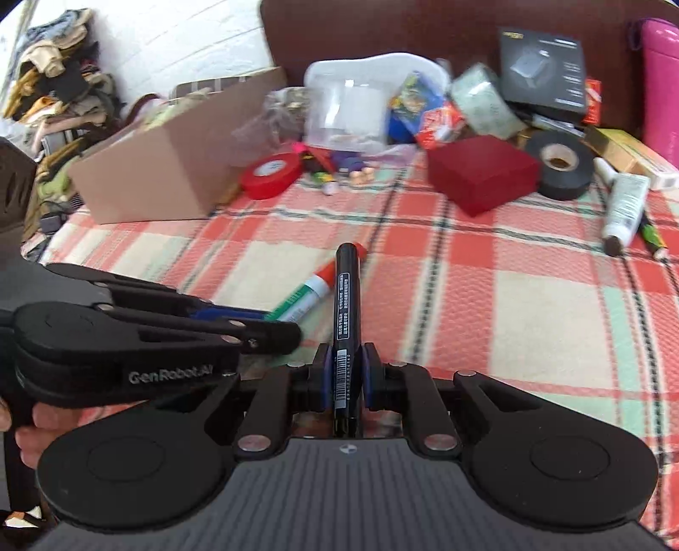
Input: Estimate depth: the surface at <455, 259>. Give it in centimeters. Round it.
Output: 21 cm from the camera.
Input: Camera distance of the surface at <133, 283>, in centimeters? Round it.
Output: Roughly 15 cm from the viewpoint.
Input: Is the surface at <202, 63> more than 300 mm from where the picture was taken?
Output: Yes
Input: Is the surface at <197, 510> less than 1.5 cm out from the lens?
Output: No
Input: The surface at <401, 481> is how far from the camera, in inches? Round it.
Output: I'd say 2 in.
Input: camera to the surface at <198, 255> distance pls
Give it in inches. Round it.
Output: The depth is 11 in.
